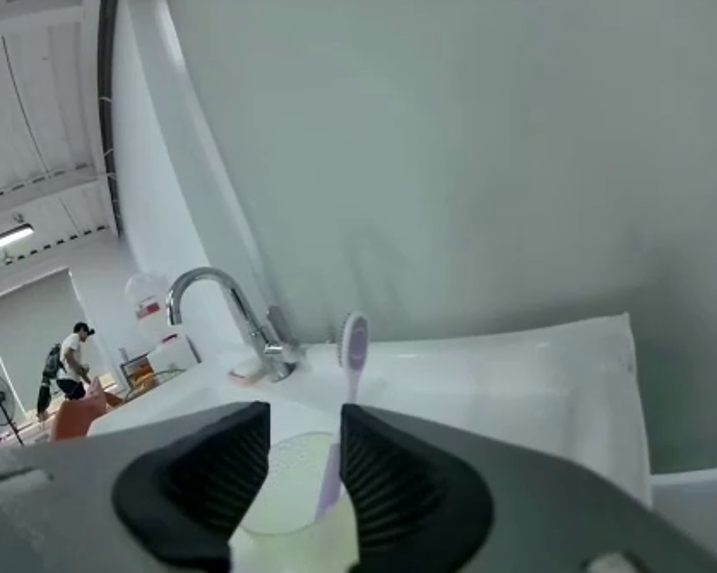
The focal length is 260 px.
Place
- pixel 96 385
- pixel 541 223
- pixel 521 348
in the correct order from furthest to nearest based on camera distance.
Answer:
pixel 96 385 > pixel 541 223 > pixel 521 348

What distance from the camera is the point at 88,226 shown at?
2597mm

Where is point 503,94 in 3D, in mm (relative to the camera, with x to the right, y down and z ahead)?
(198, -241, 276)

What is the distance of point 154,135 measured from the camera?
630mm

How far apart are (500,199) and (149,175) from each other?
1237mm

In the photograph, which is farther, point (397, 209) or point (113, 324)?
point (113, 324)

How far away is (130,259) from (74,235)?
3.447ft

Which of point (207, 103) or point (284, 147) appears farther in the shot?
point (207, 103)

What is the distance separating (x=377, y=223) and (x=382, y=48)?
0.295 m

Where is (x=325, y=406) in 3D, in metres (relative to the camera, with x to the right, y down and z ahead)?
(-0.043, 0.176, 0.359)

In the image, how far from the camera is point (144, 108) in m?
0.625

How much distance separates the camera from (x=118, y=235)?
10.002ft

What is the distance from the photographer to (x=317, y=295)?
65.0 cm

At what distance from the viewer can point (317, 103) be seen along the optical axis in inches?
17.08

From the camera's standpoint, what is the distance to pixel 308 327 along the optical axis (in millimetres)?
729

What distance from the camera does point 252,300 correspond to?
2.401 feet

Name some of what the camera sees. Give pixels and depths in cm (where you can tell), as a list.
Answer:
- cup [279, 500]: 23.5 cm
- toothbrush [351, 356]

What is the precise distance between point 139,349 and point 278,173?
4.281m
